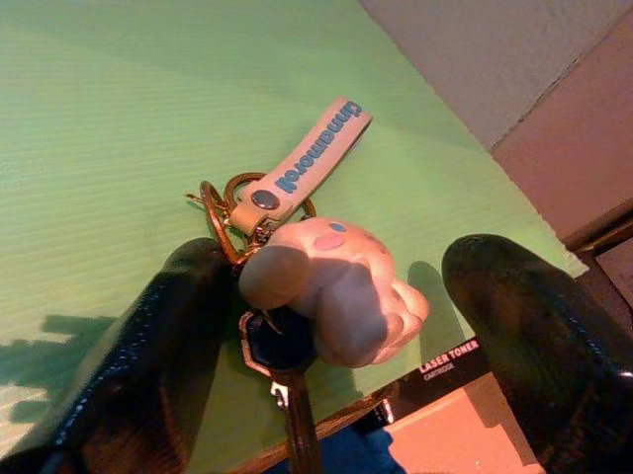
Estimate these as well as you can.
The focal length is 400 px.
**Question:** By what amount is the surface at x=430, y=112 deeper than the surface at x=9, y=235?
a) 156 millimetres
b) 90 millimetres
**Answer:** b

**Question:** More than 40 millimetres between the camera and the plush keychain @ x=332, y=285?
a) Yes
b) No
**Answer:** a

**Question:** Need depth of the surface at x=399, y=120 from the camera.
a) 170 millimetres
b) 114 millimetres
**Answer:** a

